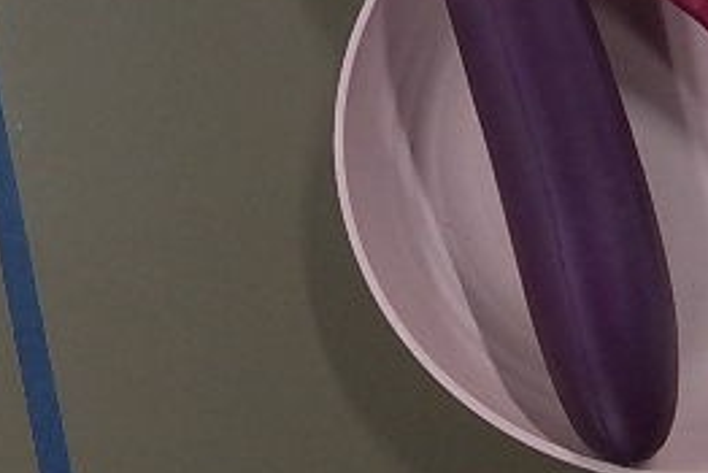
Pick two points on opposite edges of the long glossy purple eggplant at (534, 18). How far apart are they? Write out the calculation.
True size ≈ 3.7 cm
Endpoints: (457, 41), (584, 5)
Size in the image = √((584 − 457)² + (41 − 5)²) = 132 px
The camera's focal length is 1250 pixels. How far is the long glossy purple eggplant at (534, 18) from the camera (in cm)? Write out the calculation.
Depth = focal length × true size ÷ size in the image = 1250 × 3.7 ÷ 132 = 35.0 cm
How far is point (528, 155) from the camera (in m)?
0.34
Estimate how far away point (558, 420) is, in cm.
35.4
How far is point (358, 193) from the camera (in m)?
0.37
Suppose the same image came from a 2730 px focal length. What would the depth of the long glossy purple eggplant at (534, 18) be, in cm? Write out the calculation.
Depth = focal length × true size ÷ size in the image = 2730 × 3.7 ÷ 132 = 76.5 cm
